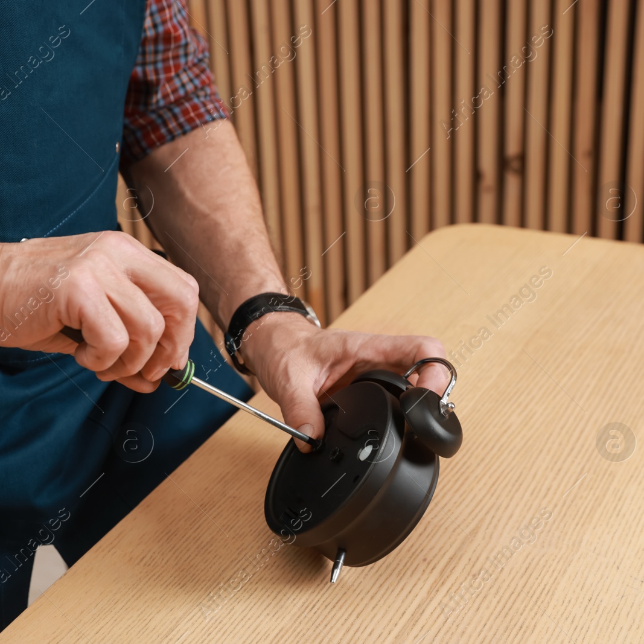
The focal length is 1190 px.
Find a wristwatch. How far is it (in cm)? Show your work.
Location: (256, 313)
Endpoints: (224, 342), (299, 297)
Apparent size = sqrt((299 - 224)**2 + (342 - 297)**2) = 87 px
True size ~ 6.9 cm
Distance from the camera = focal length * true size / apparent size = 1190 * 6.9 / 87 = 94.4 cm
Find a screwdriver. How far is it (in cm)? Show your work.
Location: (189, 378)
Endpoints: (64, 326), (319, 440)
Apparent size = sqrt((319 - 64)**2 + (440 - 326)**2) = 279 px
True size ~ 18.6 cm
Distance from the camera = focal length * true size / apparent size = 1190 * 18.6 / 279 = 79.3 cm
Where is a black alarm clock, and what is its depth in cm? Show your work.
Location: (364, 468)
Endpoints: (300, 544), (451, 366)
Apparent size = sqrt((451 - 300)**2 + (544 - 366)**2) = 233 px
True size ~ 14.0 cm
Distance from the camera = focal length * true size / apparent size = 1190 * 14.0 / 233 = 71.5 cm
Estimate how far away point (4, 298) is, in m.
0.724
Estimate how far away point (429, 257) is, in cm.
106.2
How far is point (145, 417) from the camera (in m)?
0.976
